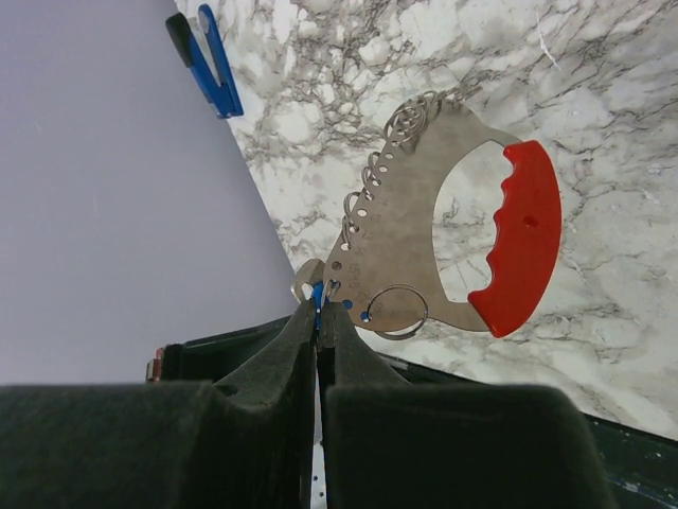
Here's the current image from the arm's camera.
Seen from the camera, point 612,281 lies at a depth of 29.8cm.
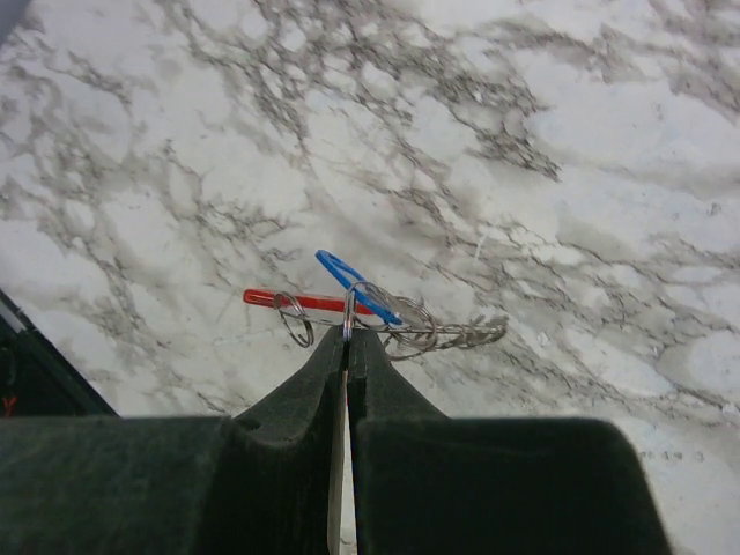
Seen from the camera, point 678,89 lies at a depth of 32.1cm.
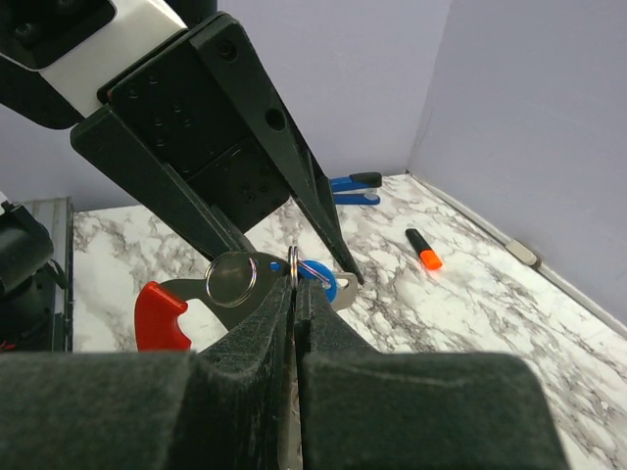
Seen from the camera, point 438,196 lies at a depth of 86.3cm.
